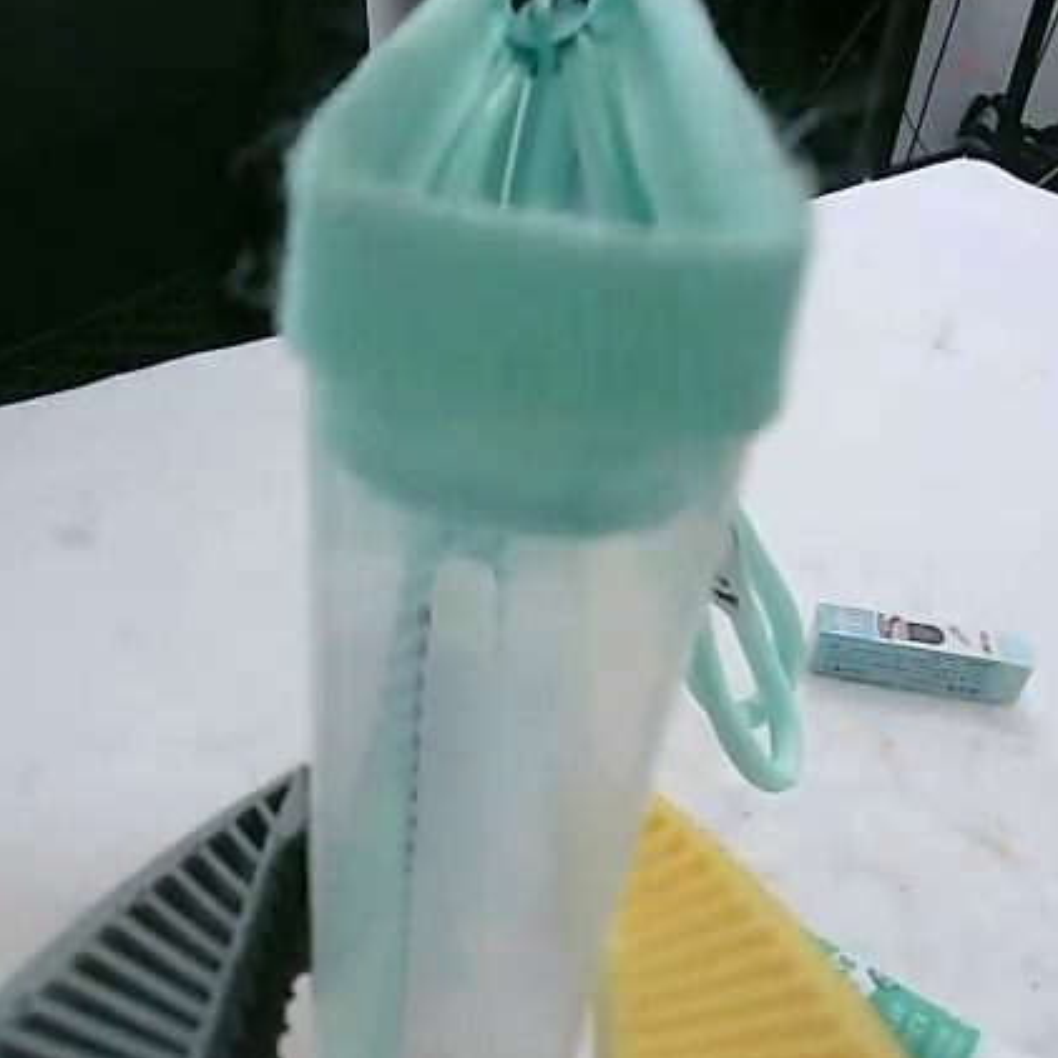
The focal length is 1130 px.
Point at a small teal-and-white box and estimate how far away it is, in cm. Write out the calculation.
Pixel: (868, 647)
Edge pixels: (915, 688), (927, 622)
Apparent span = √((927 - 915)² + (688 - 622)²) = 67 px
Actual span ≈ 1.9 cm
Distance from the camera = focal length · actual span / apparent span = 1130 · 1.9 / 67 = 32.0 cm
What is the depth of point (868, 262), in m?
0.523
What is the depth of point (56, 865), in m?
0.282
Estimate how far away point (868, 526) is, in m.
0.377
